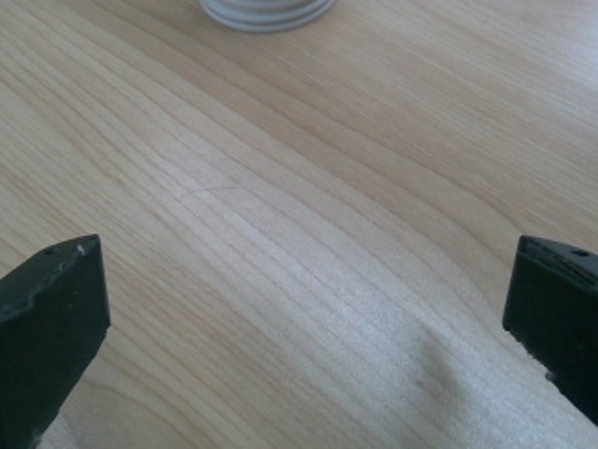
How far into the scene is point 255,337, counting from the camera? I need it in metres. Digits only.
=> 0.124
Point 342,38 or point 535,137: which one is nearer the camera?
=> point 535,137
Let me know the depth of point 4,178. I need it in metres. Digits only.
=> 0.151
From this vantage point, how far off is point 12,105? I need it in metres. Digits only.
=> 0.170
